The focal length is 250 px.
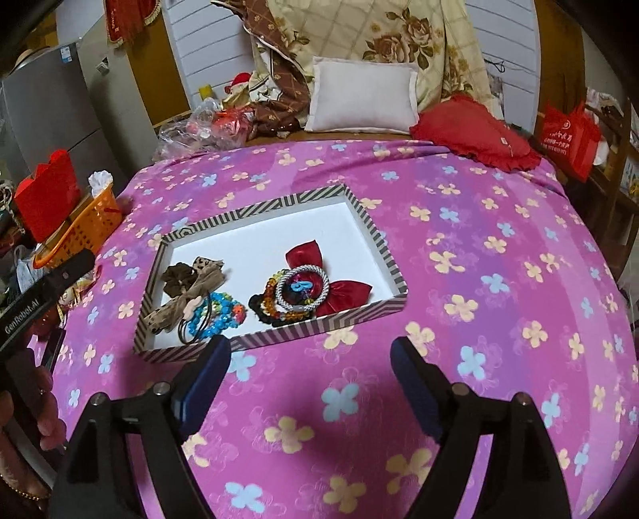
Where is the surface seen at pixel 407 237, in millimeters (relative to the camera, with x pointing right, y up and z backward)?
(143, 51, -331)

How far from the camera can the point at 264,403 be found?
0.712ft

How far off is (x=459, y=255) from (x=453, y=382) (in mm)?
179

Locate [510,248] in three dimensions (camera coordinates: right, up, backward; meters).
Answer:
(0.317, 0.038, -0.285)

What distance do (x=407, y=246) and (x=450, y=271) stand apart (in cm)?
7.1

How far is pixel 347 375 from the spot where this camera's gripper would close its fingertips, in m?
0.121

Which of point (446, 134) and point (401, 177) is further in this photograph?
point (446, 134)

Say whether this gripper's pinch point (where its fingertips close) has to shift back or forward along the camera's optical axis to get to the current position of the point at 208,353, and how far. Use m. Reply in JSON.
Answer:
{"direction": "back", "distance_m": 0.033}

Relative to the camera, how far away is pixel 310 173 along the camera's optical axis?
0.455 m

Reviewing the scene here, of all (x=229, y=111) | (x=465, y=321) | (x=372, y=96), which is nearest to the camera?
(x=465, y=321)

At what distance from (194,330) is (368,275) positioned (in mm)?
228

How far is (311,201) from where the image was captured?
38.9cm

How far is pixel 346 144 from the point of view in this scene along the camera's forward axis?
56.2cm

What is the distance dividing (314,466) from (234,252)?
0.306m

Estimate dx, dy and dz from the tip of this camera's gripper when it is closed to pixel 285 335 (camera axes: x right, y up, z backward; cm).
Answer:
(-2.4, -2.7, -11.3)

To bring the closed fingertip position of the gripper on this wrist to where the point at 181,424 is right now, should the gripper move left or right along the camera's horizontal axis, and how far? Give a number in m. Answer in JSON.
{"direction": "left", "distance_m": 0.043}

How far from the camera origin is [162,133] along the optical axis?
2.273 feet

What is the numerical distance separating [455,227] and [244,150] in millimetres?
637

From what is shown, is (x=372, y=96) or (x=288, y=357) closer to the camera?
(x=288, y=357)

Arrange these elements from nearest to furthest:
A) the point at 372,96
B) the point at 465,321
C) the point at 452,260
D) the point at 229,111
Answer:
the point at 465,321 < the point at 452,260 < the point at 372,96 < the point at 229,111

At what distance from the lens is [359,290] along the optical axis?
0.846 ft

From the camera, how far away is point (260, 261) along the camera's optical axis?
1.119ft

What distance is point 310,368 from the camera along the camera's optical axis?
0.236 meters

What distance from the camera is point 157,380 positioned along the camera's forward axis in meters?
0.243

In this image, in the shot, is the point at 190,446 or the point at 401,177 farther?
the point at 401,177

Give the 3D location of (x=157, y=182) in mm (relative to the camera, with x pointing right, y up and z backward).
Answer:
(-491, 296, -646)

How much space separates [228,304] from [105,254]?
456mm
